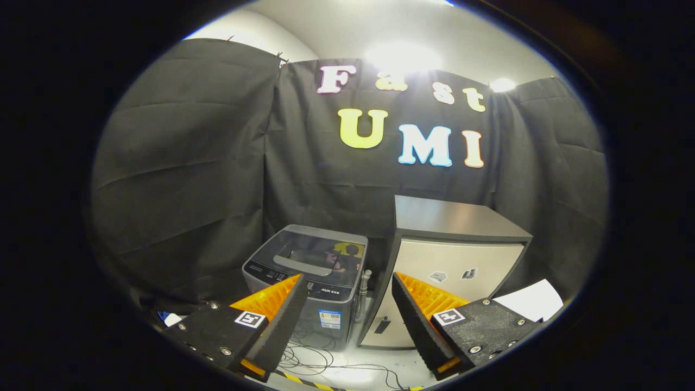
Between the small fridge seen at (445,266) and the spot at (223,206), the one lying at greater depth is the spot at (223,206).
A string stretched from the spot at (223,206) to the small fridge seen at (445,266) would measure 98.6cm.
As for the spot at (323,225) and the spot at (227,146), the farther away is the spot at (323,225).
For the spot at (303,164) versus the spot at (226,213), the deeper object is the spot at (303,164).
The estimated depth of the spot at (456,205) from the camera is 55.9cm.
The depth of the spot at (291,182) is 106.2cm.
